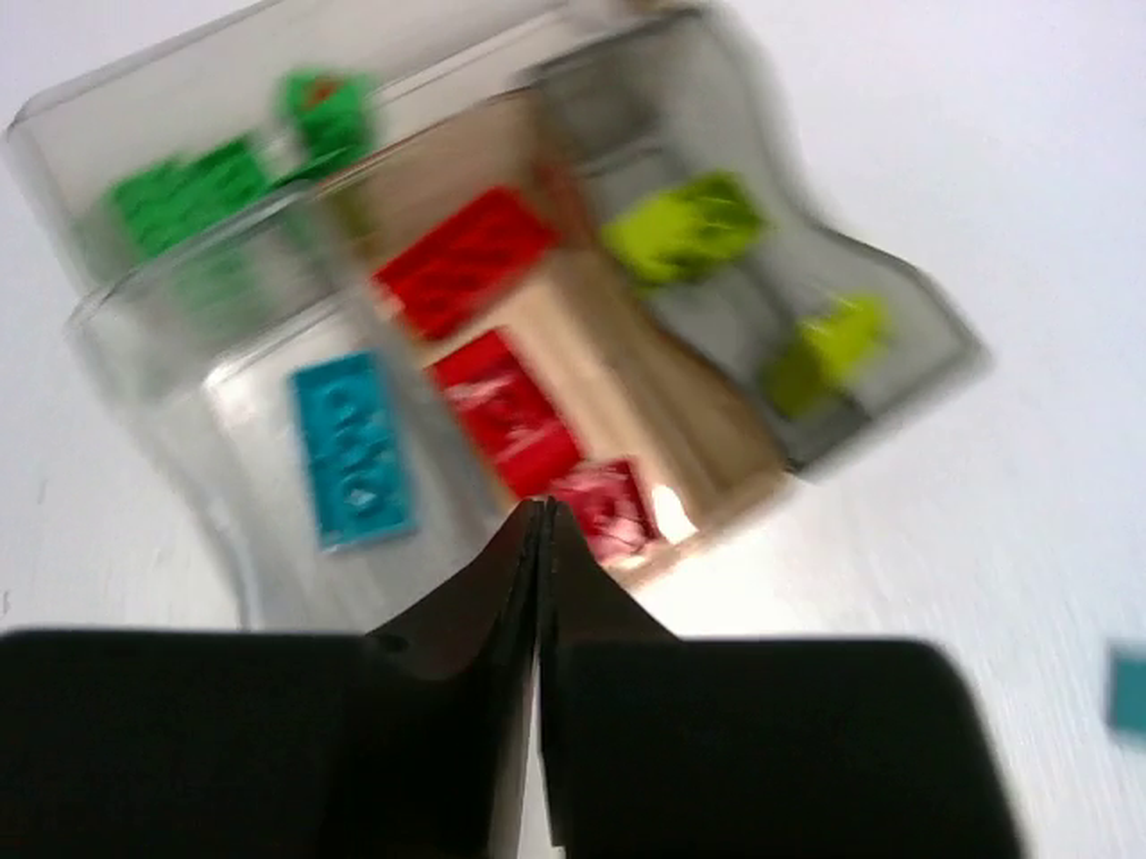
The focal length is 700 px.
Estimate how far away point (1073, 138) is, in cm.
31.8
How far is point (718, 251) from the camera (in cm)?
26.6
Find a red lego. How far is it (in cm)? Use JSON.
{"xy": [468, 260], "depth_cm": 26.2}
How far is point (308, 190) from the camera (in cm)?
21.8
